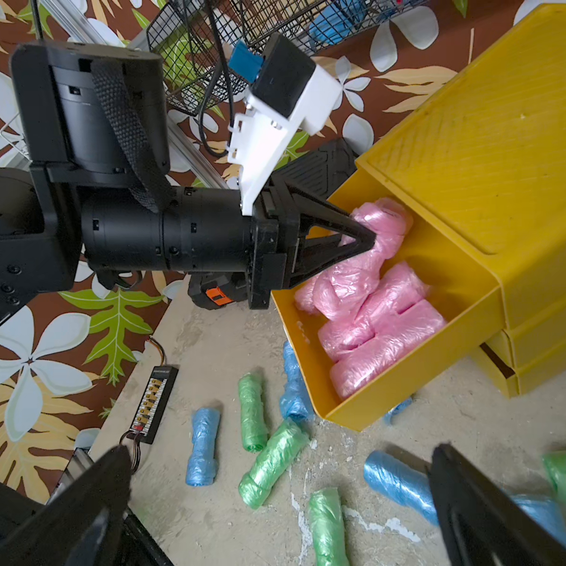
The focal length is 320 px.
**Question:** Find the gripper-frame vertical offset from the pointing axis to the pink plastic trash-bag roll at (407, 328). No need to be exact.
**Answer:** down by 5 cm

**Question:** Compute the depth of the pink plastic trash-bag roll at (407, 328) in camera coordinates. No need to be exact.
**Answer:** ~25 cm

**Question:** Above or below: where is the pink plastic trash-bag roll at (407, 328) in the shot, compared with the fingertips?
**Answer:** above

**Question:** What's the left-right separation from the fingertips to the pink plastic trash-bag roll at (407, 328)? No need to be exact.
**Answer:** right by 10 cm

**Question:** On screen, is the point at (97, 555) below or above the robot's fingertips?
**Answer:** below

